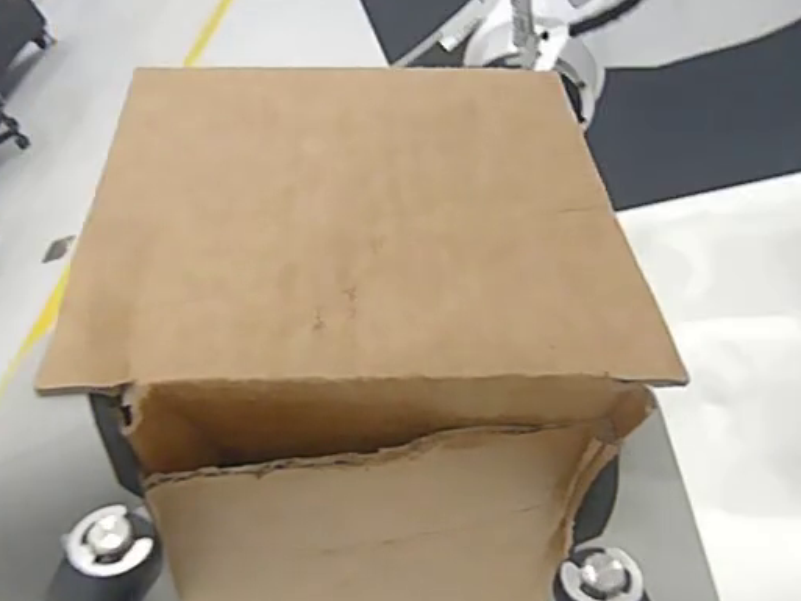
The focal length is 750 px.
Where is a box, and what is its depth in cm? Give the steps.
Location: (372, 323)
Edge pixels: (44, 355), (678, 355)
Span in pixels = 678 − 44 = 634 px
Physical span ≈ 8.3 cm
Distance from the camera = focal length × physical span ÷ span in pixels = 750 × 8.3 ÷ 634 = 9.8 cm
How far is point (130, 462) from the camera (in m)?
0.09
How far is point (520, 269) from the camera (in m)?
0.11
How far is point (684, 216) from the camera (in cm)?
63.6
